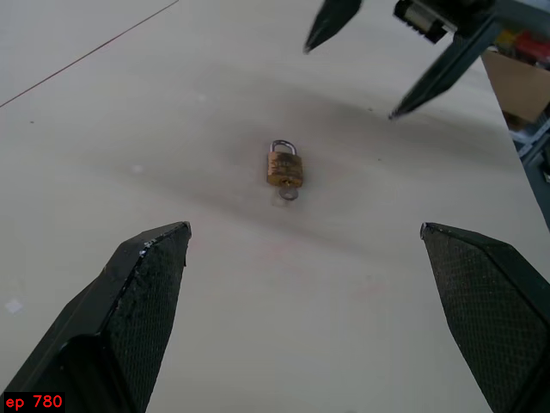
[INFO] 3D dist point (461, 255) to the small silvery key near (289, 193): 13.7 cm
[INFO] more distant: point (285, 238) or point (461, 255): Point (285, 238)
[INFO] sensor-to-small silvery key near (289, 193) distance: 21.2 cm
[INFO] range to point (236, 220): 18.9 cm
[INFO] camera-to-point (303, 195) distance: 21.4 cm
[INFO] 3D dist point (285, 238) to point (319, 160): 7.5 cm
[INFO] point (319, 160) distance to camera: 23.8 cm
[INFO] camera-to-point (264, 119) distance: 25.6 cm
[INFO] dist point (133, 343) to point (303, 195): 15.9 cm
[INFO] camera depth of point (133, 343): 6.5 cm
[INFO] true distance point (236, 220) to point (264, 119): 10.0 cm
